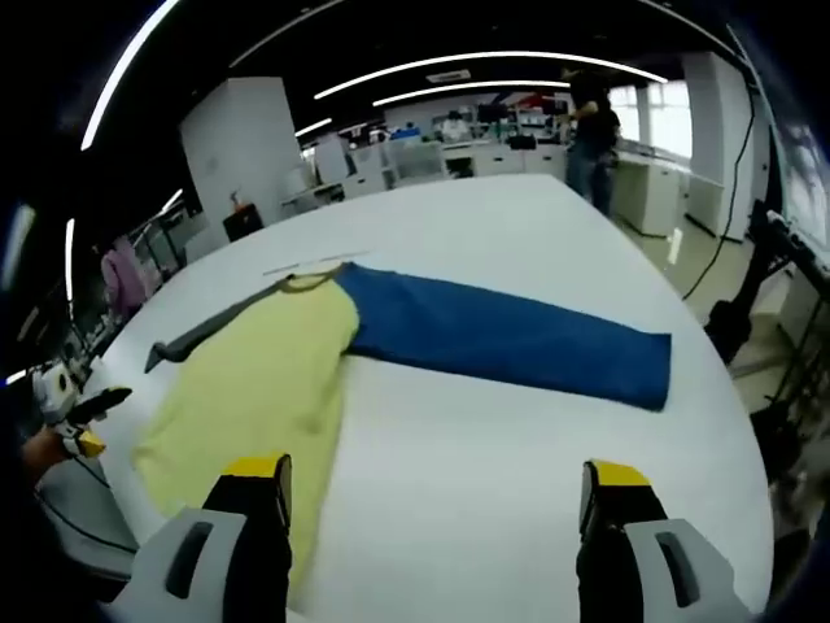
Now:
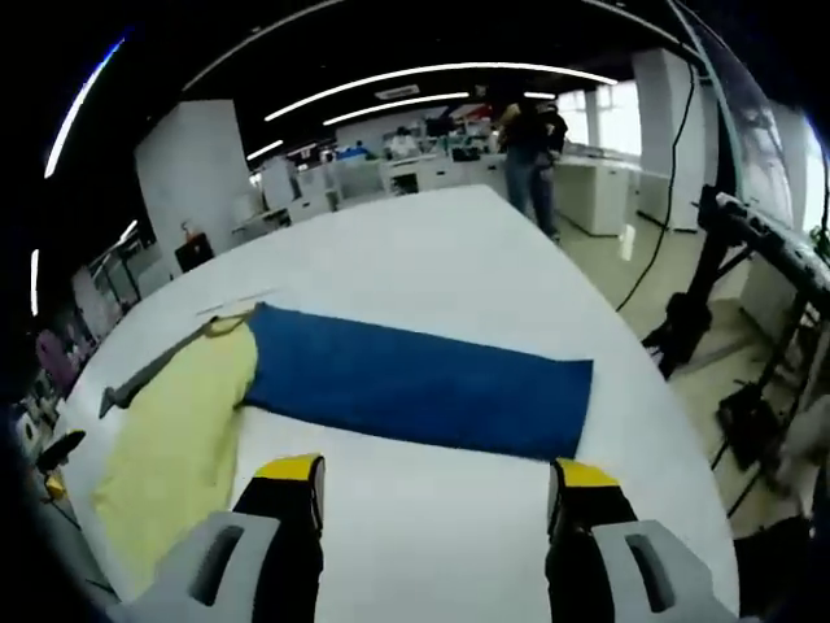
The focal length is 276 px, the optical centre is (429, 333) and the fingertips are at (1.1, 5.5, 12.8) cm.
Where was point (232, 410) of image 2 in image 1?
[339, 358]
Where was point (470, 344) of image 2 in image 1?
[562, 309]
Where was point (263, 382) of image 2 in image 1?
[368, 333]
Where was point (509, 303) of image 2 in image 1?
[590, 279]
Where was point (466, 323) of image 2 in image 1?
[554, 293]
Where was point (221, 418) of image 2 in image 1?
[325, 365]
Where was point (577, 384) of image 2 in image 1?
[660, 352]
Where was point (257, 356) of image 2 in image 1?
[356, 309]
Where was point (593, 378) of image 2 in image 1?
[672, 349]
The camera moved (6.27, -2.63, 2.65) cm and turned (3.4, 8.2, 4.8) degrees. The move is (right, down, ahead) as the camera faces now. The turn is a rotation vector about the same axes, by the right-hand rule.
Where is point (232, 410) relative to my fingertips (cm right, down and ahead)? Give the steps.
Match in image 1: (339, 358)
Lens distortion: too large to triangulate
Depth ≈ 21.2 cm
Right of the camera ≈ -19.3 cm
Down from the camera ≈ 7.5 cm
Offset = (right, down, depth) − fingertips = (-19.3, 7.5, 21.2) − (1.1, 5.5, 12.8) = (-20.4, 2.0, 8.4) cm
Between the fingers? no
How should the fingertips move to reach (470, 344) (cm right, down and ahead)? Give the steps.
Match in image 1: (562, 309)
Lens distortion: too large to triangulate
Depth ≈ 23.7 cm
Right of the camera = (x − centre x) × depth / focal length = (470 − 429) × 23.7 / 276 = 3.5 cm
Down from the camera = (y − centre y) × depth / focal length = (344 − 333) × 23.7 / 276 = 0.9 cm
Offset = (right, down, depth) − fingertips = (3.5, 0.9, 23.7) − (1.1, 5.5, 12.8) = (2.4, -4.6, 10.9) cm
Between the fingers? no
